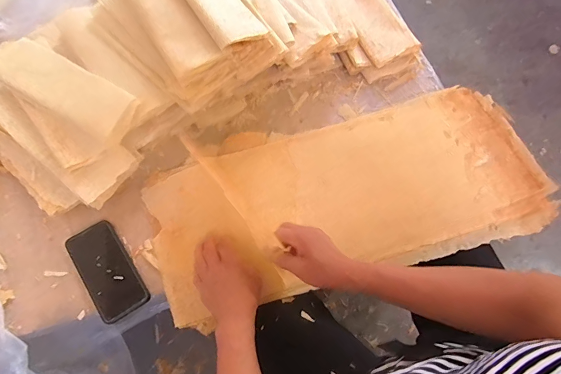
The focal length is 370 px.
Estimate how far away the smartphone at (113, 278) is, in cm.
59.9
